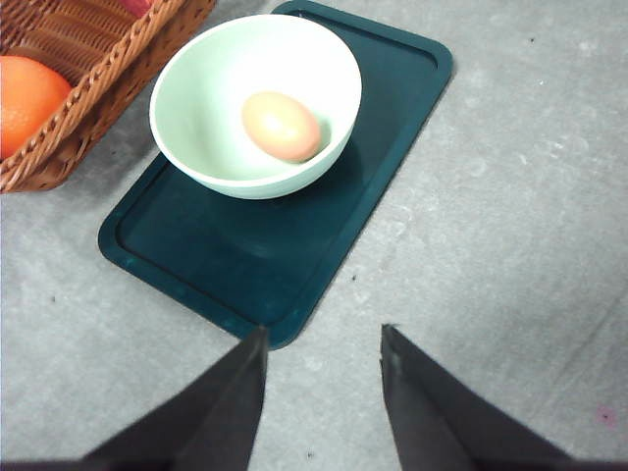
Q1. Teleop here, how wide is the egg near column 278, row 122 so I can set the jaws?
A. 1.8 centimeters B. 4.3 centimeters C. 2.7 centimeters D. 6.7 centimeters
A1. B. 4.3 centimeters

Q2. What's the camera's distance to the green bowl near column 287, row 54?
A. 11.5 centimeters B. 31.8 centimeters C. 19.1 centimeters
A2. B. 31.8 centimeters

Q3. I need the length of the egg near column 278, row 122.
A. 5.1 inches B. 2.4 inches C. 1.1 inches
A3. B. 2.4 inches

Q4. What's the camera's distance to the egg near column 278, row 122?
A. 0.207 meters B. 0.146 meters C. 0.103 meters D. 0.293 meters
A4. D. 0.293 meters

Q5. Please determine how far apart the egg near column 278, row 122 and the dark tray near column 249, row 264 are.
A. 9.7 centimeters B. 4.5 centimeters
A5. A. 9.7 centimeters

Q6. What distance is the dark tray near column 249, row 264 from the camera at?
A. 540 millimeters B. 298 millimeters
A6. B. 298 millimeters

